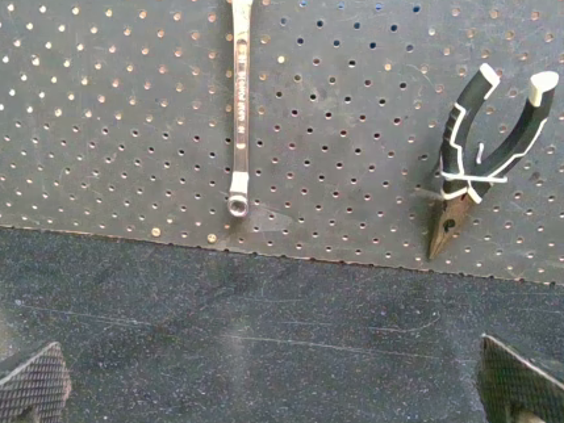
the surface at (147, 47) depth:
31.6 cm.
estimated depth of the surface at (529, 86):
30.8 cm.
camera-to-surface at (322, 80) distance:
31.8 cm.
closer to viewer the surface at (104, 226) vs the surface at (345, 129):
The surface at (345, 129).
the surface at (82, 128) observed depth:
34.9 cm.
